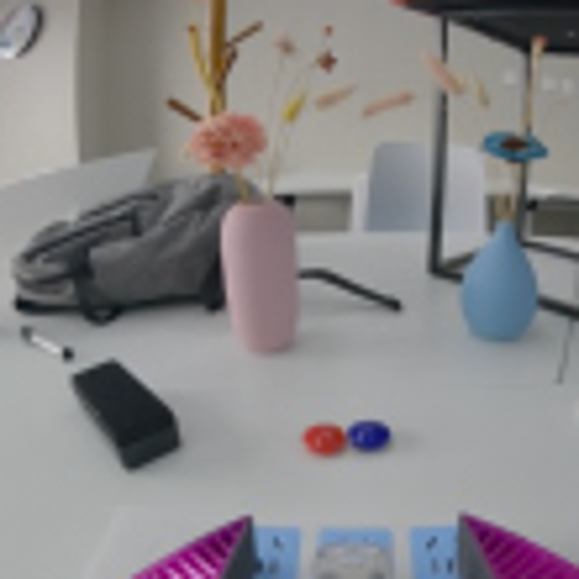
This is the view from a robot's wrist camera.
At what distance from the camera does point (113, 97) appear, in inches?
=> approximately 104.6 in
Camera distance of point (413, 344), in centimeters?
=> approximately 48.8 cm
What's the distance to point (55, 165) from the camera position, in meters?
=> approximately 2.419 m
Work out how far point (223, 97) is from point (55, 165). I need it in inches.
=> approximately 70.3 in
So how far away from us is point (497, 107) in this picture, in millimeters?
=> approximately 2384 mm
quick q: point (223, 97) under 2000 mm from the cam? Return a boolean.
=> true
